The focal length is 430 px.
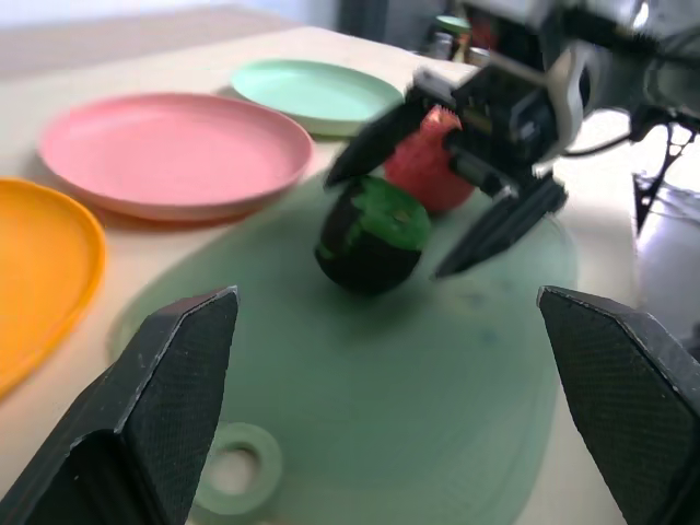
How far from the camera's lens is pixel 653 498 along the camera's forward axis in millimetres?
64

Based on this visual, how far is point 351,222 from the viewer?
0.210 m

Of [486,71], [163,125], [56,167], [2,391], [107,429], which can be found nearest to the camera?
[107,429]

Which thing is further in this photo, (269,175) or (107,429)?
(269,175)

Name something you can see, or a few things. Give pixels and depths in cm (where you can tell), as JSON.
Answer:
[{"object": "pink-red apple", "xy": [429, 165]}, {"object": "dark green vegetable", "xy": [373, 234], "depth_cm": 20.7}]

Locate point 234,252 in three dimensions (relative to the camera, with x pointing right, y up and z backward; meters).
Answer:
(-0.071, 0.008, -0.263)

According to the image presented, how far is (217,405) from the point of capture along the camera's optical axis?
8.6 cm

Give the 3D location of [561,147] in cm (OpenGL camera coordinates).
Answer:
(10.2, 5.7, -20.6)

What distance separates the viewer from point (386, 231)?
20.8 cm

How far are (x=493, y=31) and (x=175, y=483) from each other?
215 mm

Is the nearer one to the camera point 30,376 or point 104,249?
point 30,376

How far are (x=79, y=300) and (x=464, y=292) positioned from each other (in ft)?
0.674

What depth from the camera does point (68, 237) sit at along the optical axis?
0.793 feet

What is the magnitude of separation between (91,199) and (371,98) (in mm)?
339

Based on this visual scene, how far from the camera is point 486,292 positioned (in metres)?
0.259

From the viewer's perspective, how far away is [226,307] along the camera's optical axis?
9.4cm

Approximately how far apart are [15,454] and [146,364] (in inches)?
5.79

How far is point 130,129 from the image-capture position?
0.370m
